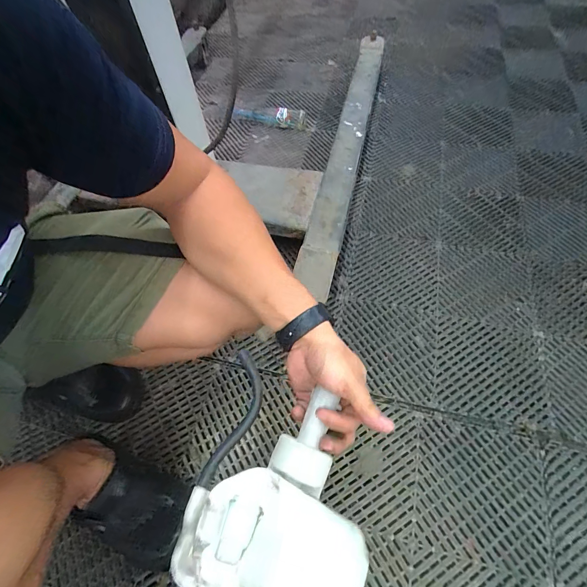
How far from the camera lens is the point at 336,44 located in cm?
138.5

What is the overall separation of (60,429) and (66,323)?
1.207 ft

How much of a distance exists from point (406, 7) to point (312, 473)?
80.82 inches

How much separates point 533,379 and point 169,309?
67.2 centimetres

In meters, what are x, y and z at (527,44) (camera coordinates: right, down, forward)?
(0.919, -0.976, 1.301)

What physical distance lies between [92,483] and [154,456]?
0.14 metres

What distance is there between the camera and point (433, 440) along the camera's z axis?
0.59m

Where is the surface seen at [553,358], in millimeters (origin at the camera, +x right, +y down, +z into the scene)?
(519, 130, 661)

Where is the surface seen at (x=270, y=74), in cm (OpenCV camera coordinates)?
(-9.2, -87.7, 132.5)

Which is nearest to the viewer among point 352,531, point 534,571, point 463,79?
point 352,531

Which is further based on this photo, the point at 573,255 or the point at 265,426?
the point at 573,255

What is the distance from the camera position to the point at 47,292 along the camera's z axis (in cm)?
41.8

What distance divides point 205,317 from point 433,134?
1001mm

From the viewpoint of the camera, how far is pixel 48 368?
44.2cm

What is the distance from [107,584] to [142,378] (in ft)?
1.07

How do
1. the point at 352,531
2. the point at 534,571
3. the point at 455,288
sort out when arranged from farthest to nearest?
the point at 455,288, the point at 534,571, the point at 352,531

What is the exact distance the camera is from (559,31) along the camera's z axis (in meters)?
1.36

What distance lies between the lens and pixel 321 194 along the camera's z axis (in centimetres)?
77.9

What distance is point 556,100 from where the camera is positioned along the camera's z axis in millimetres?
1141

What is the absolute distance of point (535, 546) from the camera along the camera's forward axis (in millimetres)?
507

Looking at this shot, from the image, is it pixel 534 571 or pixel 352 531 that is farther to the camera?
pixel 534 571

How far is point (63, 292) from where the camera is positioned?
419mm

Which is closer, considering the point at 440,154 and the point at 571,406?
the point at 571,406
